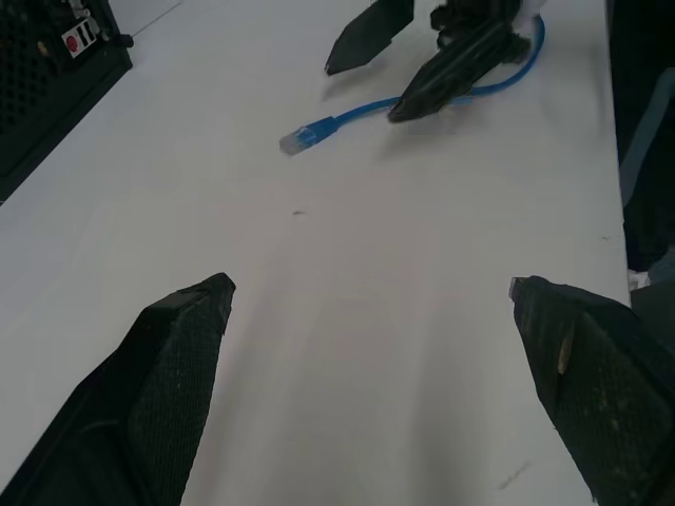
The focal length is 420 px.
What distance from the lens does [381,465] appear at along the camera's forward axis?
148 millimetres

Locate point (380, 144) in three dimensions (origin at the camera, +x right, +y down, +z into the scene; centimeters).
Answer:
(2.6, -6.8, 25.6)

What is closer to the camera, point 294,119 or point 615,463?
point 615,463

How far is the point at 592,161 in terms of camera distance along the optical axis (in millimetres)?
244

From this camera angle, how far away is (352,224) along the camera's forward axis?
21.8 centimetres

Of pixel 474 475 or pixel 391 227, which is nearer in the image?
pixel 474 475

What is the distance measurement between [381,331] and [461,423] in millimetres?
48

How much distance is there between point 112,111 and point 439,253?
250mm

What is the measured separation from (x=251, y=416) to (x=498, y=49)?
213mm

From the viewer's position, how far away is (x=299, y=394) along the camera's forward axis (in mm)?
164

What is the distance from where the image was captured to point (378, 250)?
207 mm

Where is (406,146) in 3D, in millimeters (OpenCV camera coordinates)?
(42, -67, 255)

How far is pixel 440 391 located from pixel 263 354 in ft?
0.241

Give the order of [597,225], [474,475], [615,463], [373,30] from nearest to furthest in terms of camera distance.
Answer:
[615,463] → [474,475] → [597,225] → [373,30]

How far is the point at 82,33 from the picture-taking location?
0.900 ft

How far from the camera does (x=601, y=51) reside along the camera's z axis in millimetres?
317

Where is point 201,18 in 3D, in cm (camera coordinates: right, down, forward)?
(-12.4, -21.8, 37.8)

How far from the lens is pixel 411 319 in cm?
18.3

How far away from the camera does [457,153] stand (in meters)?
0.250

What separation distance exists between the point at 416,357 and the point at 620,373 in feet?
0.368

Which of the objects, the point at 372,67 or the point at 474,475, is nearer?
the point at 474,475

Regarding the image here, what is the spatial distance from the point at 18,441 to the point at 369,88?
27.5 cm

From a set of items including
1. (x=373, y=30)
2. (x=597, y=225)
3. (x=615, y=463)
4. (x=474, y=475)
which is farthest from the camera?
(x=373, y=30)
